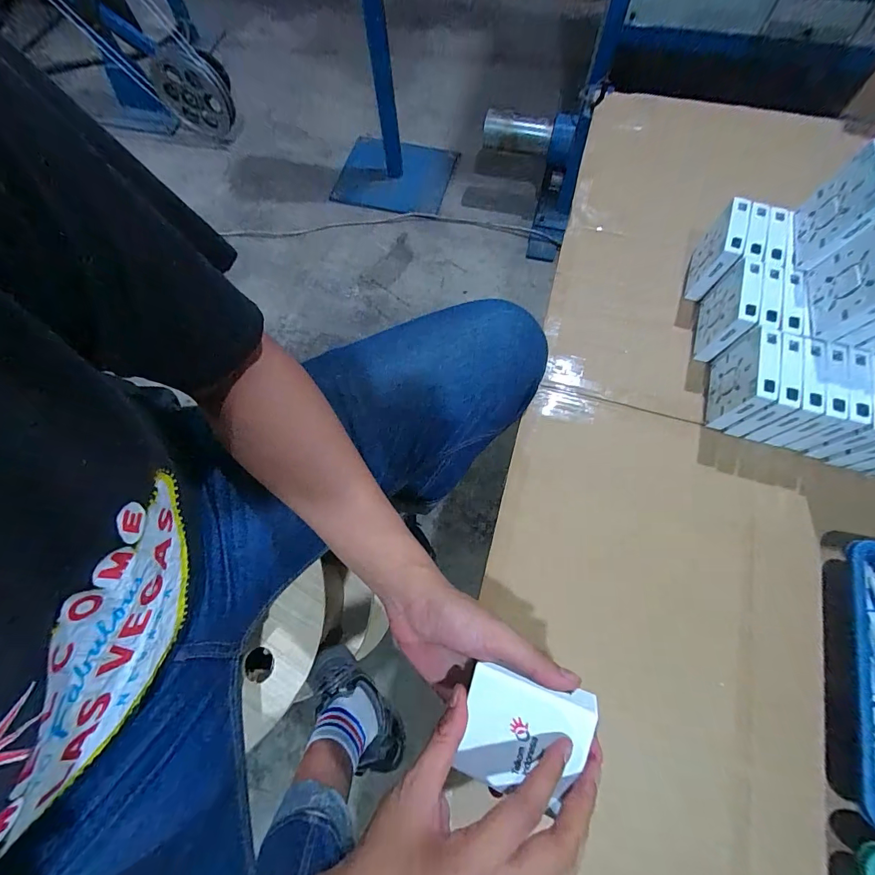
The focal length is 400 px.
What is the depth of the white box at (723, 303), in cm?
48.0
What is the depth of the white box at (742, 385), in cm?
45.0
